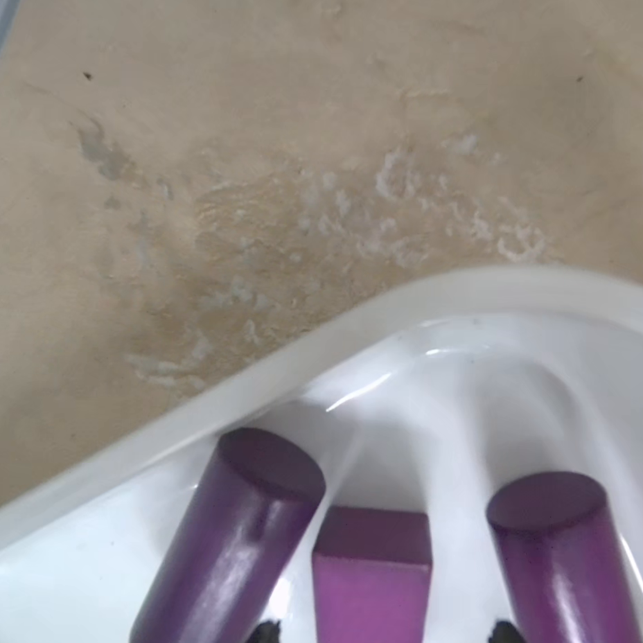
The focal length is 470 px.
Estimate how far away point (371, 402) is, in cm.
13.1
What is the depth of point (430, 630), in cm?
14.1
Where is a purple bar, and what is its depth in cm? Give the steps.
Location: (369, 608)
Edges: (314, 599), (426, 609)
Size in pixels = √((426 - 314)² + (609 - 599)²) = 112 px
True size ≈ 2.8 cm
Depth = focal length · true size / size in pixels = 470 · 2.8 / 112 = 11.8 cm
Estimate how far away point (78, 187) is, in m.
0.128
